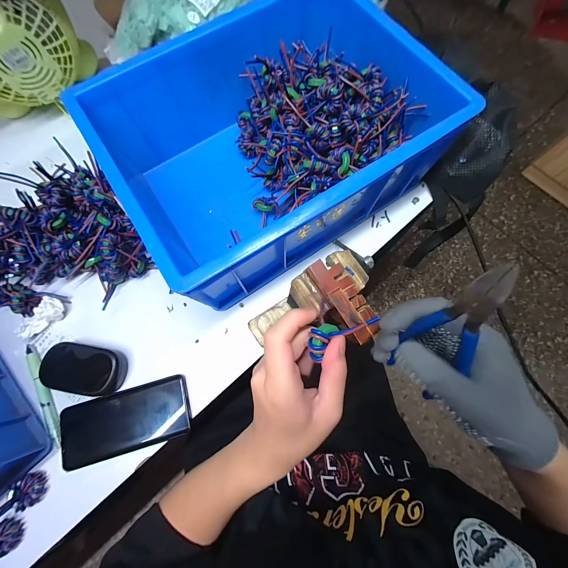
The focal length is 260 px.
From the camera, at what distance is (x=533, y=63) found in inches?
58.79

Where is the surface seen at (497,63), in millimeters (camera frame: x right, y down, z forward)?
(1117, -1154, 1346)

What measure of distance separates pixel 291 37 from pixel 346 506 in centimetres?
68.4

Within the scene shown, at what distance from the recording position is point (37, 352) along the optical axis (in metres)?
0.37

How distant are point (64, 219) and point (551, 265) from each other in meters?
1.68

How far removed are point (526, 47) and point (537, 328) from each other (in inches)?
62.85

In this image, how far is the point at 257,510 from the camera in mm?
308

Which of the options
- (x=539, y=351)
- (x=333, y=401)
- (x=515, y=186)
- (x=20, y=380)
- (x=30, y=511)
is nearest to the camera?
(x=333, y=401)

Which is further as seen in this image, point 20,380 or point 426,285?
point 426,285

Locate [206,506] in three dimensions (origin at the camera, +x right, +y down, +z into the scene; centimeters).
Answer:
(-7.2, 20.7, 23.9)

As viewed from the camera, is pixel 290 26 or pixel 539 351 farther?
pixel 539 351

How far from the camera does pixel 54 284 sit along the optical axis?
39.6 centimetres

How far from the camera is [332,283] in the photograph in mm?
276

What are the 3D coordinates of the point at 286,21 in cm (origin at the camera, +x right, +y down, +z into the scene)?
(0.4, -38.7, 37.8)

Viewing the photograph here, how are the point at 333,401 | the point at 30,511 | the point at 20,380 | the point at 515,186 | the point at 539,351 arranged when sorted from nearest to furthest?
the point at 333,401, the point at 30,511, the point at 20,380, the point at 539,351, the point at 515,186

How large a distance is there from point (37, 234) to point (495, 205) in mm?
1613

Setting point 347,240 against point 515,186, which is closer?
point 347,240

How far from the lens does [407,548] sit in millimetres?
278

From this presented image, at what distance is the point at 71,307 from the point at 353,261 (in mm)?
418

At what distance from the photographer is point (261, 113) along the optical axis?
0.39 m

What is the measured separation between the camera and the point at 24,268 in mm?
379

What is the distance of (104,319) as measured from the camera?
0.39 metres

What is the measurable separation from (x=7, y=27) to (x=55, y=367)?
469mm
